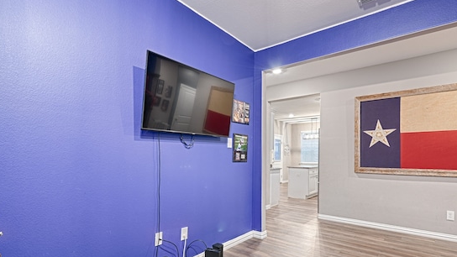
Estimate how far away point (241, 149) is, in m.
3.133
